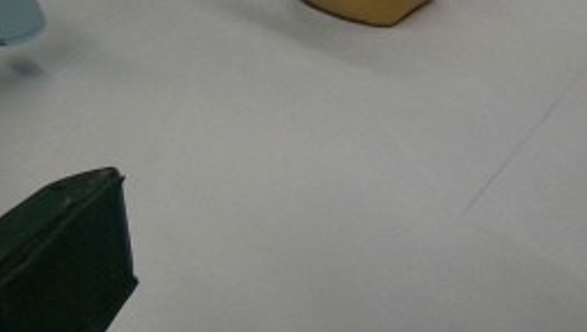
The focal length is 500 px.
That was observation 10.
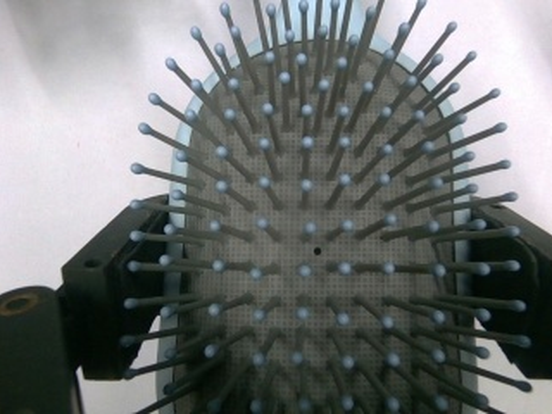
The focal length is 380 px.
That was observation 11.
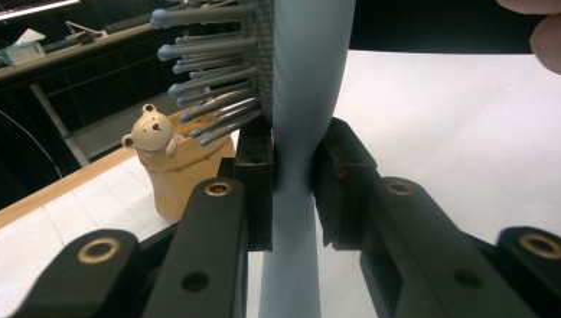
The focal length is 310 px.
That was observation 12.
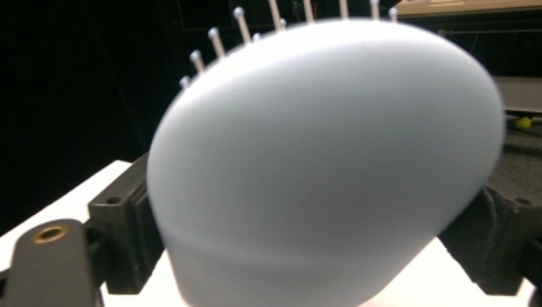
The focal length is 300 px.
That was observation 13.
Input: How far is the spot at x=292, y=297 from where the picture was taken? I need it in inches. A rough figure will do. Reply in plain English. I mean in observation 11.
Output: 3 inches from the camera.
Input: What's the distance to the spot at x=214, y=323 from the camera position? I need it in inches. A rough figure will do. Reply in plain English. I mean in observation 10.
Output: The depth is 6 inches.
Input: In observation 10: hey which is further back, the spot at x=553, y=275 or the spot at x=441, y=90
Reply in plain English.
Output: The spot at x=441, y=90 is the farther one.
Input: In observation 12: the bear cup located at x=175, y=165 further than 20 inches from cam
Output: No.
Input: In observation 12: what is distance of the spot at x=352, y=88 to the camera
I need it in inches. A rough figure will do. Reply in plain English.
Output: It's about 17 inches away.
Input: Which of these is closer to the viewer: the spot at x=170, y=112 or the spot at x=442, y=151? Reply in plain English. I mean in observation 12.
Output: The spot at x=442, y=151 sits closer.
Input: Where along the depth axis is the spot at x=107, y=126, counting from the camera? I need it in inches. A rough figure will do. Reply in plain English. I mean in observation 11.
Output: 6 inches from the camera.
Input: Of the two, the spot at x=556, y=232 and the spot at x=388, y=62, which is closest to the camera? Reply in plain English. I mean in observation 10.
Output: Looks like the spot at x=556, y=232.
